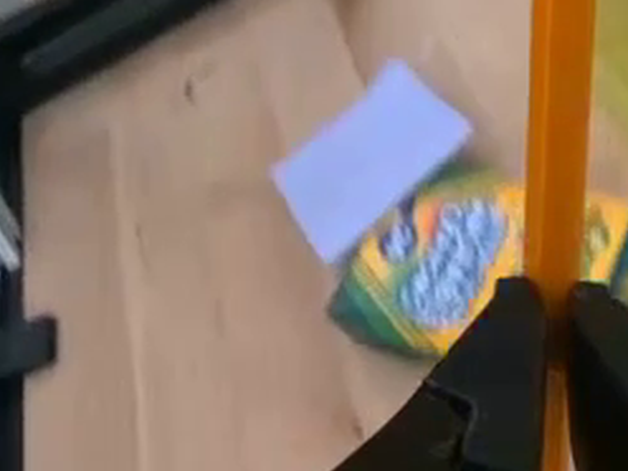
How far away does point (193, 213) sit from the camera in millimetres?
410

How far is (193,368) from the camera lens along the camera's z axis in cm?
36.4

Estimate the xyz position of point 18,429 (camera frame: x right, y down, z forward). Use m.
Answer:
(-0.124, 0.083, 0.397)

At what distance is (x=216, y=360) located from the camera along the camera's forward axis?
36.0cm

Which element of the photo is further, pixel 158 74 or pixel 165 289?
pixel 158 74

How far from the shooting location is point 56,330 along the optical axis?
41.6cm

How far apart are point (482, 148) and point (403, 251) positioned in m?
0.067

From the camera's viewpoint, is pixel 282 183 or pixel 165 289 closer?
pixel 282 183

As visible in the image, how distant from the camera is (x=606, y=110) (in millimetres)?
320

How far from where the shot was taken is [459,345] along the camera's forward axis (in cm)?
8.4

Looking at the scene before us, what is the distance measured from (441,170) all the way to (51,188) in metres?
0.242

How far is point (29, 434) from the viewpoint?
1.289 feet

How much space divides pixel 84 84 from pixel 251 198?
168 millimetres

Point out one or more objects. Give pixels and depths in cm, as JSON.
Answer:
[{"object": "orange pencil", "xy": [563, 16], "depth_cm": 8.5}]

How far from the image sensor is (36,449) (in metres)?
0.386

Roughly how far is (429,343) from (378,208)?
0.061m

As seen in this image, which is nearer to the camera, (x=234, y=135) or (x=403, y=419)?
(x=403, y=419)

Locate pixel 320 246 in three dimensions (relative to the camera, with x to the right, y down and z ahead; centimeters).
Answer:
(0.4, 0.4, 32.6)
